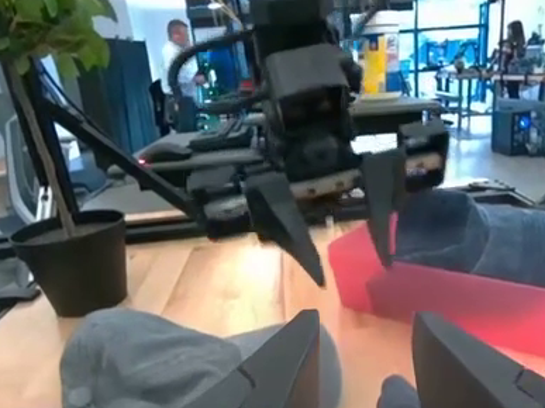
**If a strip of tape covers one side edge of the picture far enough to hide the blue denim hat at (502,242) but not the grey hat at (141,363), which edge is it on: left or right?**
right

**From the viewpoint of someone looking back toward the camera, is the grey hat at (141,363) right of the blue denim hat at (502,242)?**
yes

